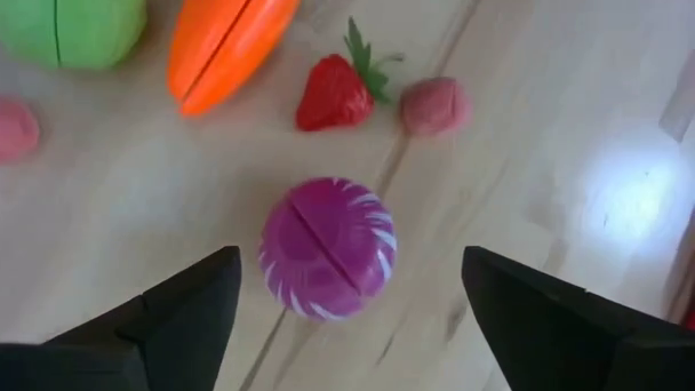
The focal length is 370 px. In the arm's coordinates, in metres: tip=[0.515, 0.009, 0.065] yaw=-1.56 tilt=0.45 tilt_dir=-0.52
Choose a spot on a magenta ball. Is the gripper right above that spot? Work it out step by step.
Magenta ball: at (327, 245)
Spot straight below the gripper: (344, 256)
Error right in the image: about -0.005 m
Error up in the image: about 0.004 m
Image right, in the arm's axes = (cos(yaw), sin(yaw)) = (cos(-1.56), sin(-1.56)) = (0.011, -1.000)
Image up, in the arm's axes = (-sin(yaw), cos(yaw)) = (1.000, 0.011)
Move = error right * image right + error up * image up = -0.005 * (0.011, -1.000) + 0.004 * (1.000, 0.011) = (0.004, 0.005) m
New position = tip + move = (0.515, 0.009) + (0.004, 0.005) = (0.519, 0.014) m
Distance to move = sqrt(0.004^2 + 0.005^2) = 0.006 m
Lined up (within 0.02 m)? 0.006 < 0.02, so yes
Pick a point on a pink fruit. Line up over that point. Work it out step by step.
Pink fruit: at (434, 102)
Spot straight below the gripper: (344, 256)
Error right in the image: about 0.050 m
Error up in the image: about 0.064 m
Image right, in the arm's axes = (cos(yaw), sin(yaw)) = (cos(-1.56), sin(-1.56)) = (0.011, -1.000)
Image up, in the arm's axes = (-sin(yaw), cos(yaw)) = (1.000, 0.011)
Move = error right * image right + error up * image up = 0.050 * (0.011, -1.000) + 0.064 * (1.000, 0.011) = (0.065, -0.049) m
New position = tip + move = (0.515, 0.009) + (0.065, -0.049) = (0.580, -0.040) m
Distance to move = sqrt(0.065^2 + (-0.049)^2) = 0.081 m
Lined up before the move (within 0.02 m)? 0.081 >= 0.02, so no
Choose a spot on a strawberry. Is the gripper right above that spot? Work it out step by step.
Strawberry: at (345, 85)
Spot straight below the gripper: (344, 256)
Error right in the image: about 0.007 m
Error up in the image: about 0.068 m
Image right, in the arm's axes = (cos(yaw), sin(yaw)) = (cos(-1.56), sin(-1.56)) = (0.011, -1.000)
Image up, in the arm's axes = (-sin(yaw), cos(yaw)) = (1.000, 0.011)
Move = error right * image right + error up * image up = 0.007 * (0.011, -1.000) + 0.068 * (1.000, 0.011) = (0.068, -0.006) m
New position = tip + move = (0.515, 0.009) + (0.068, -0.006) = (0.583, 0.003) m
Distance to move = sqrt(0.068^2 + (-0.006)^2) = 0.068 m
Lined up (within 0.02 m)? 0.068 >= 0.02, so no
